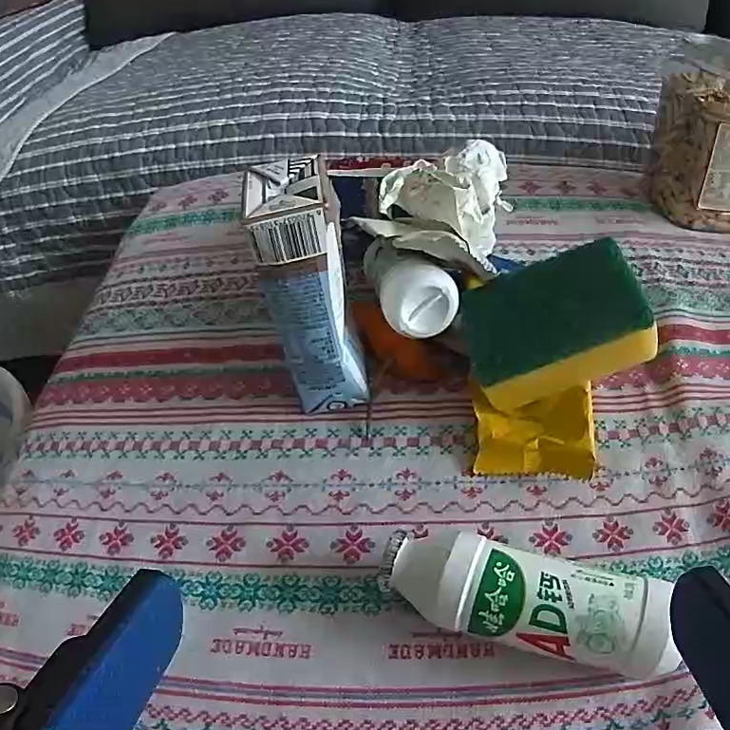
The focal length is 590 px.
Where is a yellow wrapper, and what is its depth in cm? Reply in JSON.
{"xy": [533, 438], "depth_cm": 26.8}
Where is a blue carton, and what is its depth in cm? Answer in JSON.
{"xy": [306, 290], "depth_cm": 23.1}
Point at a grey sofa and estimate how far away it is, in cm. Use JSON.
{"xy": [475, 63], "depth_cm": 58.5}
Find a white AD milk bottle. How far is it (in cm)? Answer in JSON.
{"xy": [536, 606], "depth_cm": 19.0}
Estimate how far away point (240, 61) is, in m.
0.579
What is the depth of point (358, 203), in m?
0.361
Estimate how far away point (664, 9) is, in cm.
76.8
